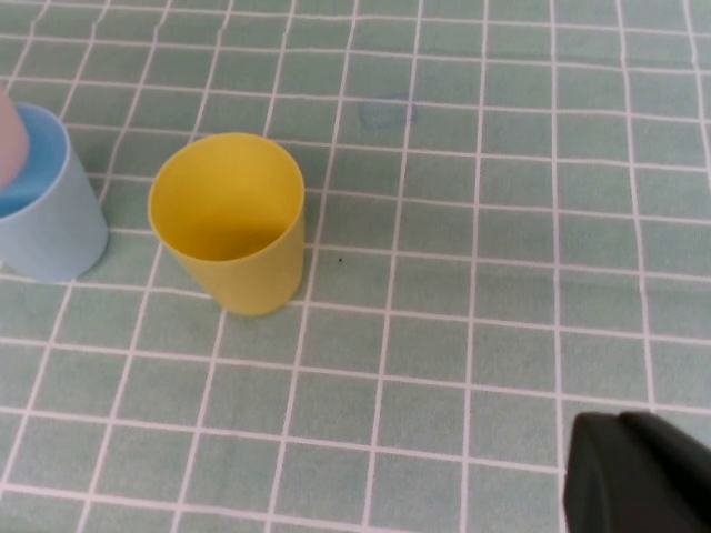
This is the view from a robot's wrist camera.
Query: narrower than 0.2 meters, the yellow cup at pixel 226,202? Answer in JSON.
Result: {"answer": true}
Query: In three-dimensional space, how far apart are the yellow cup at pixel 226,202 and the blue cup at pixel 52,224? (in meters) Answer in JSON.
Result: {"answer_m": 0.093}
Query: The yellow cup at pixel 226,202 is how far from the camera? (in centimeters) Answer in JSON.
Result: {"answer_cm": 38.9}
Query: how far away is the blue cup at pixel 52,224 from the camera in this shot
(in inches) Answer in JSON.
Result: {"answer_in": 14.2}
